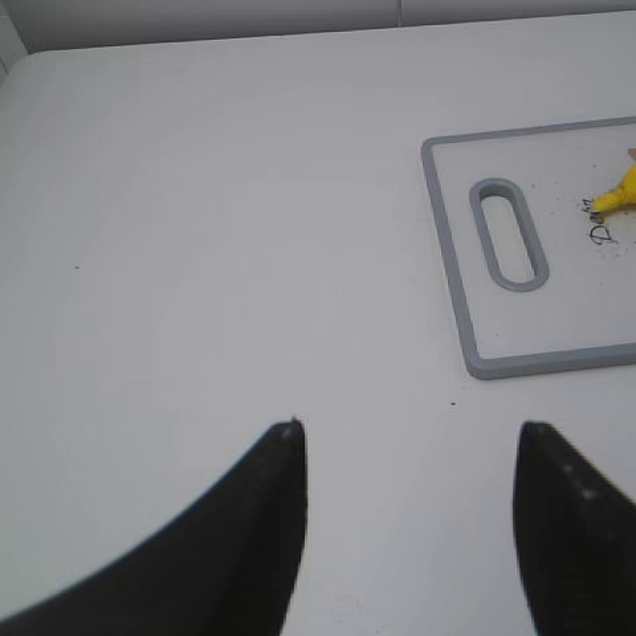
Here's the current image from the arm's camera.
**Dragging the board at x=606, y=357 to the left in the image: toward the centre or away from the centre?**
toward the centre

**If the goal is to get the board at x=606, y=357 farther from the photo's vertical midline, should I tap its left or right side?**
left

